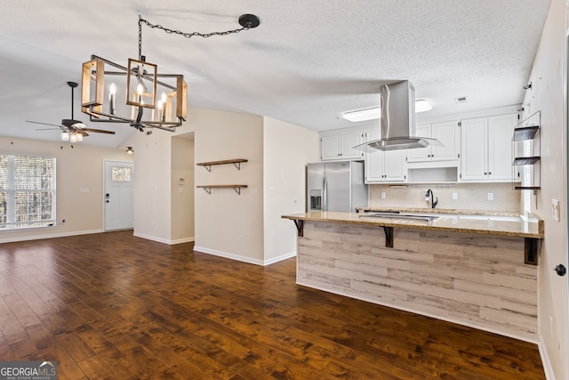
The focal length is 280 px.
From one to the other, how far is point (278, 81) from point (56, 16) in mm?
2080

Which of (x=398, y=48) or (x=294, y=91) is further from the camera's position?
(x=294, y=91)

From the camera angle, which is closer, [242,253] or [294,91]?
[294,91]

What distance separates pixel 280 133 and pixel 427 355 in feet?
12.5

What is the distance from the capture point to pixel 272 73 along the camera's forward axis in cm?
317

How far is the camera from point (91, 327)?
2.55 meters

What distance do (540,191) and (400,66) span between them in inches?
63.3

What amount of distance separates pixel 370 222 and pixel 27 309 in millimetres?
3663

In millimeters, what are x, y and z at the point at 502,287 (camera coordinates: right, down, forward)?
(1813, 812, 2363)

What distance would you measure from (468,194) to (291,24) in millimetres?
3872

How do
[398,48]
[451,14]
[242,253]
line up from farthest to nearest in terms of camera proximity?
[242,253] → [398,48] → [451,14]

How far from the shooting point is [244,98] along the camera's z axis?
159 inches

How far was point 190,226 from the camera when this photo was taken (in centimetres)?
687

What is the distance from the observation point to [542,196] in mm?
2143

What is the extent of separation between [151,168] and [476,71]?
6.66 meters

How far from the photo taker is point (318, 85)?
3400 mm

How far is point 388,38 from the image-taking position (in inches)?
91.3

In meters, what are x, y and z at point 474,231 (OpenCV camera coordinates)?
(1.52, 0.34, 2.28)

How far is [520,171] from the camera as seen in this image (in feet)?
12.3

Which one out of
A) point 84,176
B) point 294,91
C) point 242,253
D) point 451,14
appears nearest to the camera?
point 451,14

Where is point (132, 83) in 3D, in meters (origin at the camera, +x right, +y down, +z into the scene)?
(-2.07, -1.45, 3.86)

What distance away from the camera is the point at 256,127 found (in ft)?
15.6

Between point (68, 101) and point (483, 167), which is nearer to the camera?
point (483, 167)
